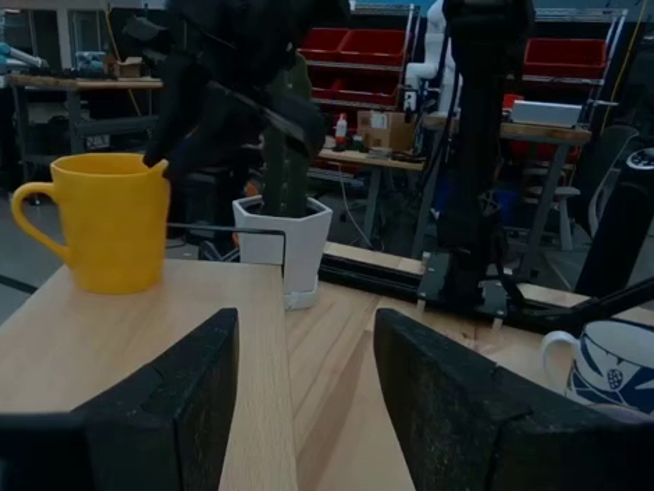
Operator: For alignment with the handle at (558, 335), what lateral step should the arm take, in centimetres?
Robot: right by 27.6cm
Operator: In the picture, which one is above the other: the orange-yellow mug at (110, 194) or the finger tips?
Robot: the orange-yellow mug at (110, 194)
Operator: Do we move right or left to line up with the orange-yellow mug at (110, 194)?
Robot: left
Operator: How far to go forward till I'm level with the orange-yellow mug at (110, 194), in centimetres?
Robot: approx. 21.6cm
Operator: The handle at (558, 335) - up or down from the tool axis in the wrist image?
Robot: down
